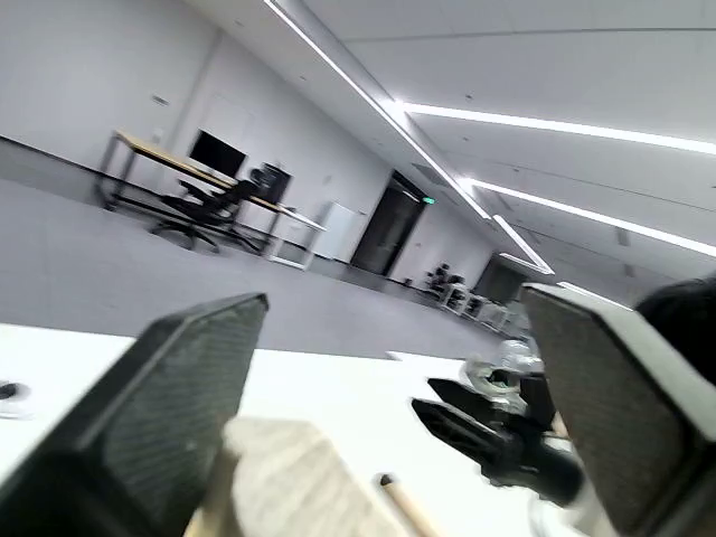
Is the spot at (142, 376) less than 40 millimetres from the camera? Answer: No.
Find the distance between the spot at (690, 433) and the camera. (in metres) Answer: 0.051 metres.
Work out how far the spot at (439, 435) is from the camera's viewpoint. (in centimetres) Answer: 32.9 centimetres.
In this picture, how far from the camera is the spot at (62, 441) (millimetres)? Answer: 44 millimetres.
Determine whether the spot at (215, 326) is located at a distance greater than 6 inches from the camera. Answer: No.
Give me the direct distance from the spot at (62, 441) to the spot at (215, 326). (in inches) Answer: 1.2 inches.
